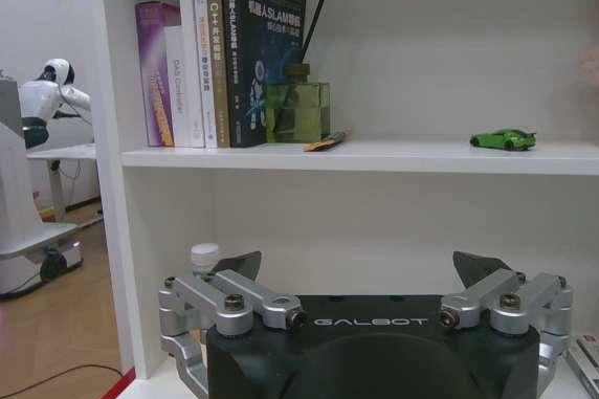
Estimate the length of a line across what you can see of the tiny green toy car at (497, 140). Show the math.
Real size ≈ 7.8 cm
Edges: (470, 140), (535, 140)
Size in pixels = 535 - 470 = 65 px
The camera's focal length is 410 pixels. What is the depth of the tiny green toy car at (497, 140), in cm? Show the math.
Distance from the camera = focal length * real size / size in pixels = 410 * 7.8 / 65 = 49.2 cm
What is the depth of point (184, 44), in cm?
56.4
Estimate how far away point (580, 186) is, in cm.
66.5
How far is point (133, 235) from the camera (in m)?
0.582
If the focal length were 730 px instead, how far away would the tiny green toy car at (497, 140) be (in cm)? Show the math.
Distance from the camera = focal length * real size / size in pixels = 730 * 7.8 / 65 = 87.6 cm
